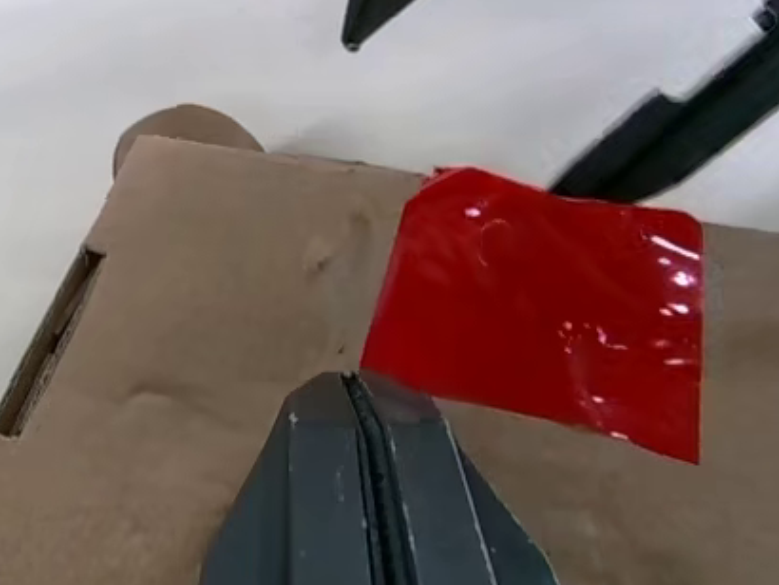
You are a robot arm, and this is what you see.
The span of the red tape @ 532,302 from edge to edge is 1.9 inches.
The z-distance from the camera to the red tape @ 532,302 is 4.4 inches.
